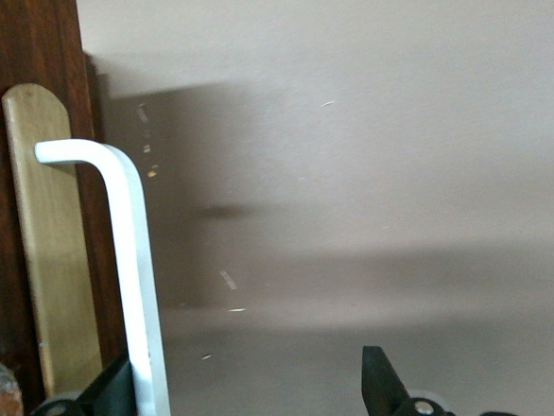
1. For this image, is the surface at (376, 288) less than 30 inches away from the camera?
Yes
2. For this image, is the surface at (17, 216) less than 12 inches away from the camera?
Yes
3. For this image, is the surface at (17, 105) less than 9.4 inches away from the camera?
Yes
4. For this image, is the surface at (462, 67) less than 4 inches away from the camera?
No
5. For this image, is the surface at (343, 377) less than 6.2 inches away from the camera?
No
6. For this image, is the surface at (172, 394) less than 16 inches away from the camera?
Yes
